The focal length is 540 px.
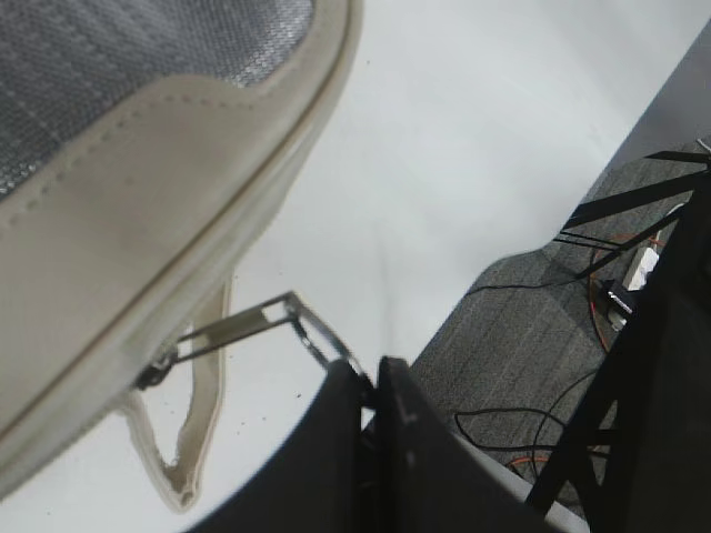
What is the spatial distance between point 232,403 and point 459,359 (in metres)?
0.88

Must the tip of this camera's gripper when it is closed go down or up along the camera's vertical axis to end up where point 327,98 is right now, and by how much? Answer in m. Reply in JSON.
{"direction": "up", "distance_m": 0.109}

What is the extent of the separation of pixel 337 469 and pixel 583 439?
0.36 m

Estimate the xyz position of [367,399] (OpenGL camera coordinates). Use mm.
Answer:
(2, -29, -107)

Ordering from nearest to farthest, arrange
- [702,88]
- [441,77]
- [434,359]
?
[441,77], [702,88], [434,359]

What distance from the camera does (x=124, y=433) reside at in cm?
21.9

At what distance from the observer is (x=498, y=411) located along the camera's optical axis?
1.09 meters

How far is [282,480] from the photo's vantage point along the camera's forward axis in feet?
0.24

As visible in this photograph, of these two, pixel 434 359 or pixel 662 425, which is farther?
pixel 434 359

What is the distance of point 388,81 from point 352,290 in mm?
117

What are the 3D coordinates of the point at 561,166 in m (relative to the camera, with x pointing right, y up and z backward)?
(0.130, 0.052, -0.348)

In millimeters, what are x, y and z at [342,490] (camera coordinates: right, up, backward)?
(-2, -31, -71)

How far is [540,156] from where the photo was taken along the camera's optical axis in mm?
341

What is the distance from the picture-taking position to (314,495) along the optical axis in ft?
0.23

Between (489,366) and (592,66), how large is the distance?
32.21 inches

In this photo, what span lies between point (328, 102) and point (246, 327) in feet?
0.38

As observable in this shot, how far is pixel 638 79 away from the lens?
393 millimetres

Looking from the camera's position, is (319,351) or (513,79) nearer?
(319,351)

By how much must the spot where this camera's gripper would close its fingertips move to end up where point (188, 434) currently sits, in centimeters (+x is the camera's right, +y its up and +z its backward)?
(-7.2, -4.2, -10.9)

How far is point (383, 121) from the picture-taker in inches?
11.56

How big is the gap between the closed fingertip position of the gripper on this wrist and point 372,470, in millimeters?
12

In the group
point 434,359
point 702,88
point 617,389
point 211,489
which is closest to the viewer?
point 211,489

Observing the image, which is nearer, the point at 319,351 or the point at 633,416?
the point at 319,351

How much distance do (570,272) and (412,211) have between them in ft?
3.43

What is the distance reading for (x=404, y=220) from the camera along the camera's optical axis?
0.29 m

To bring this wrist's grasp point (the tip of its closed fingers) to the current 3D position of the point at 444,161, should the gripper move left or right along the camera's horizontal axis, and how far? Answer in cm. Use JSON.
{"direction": "right", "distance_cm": 4.8}

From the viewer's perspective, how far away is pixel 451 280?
298mm
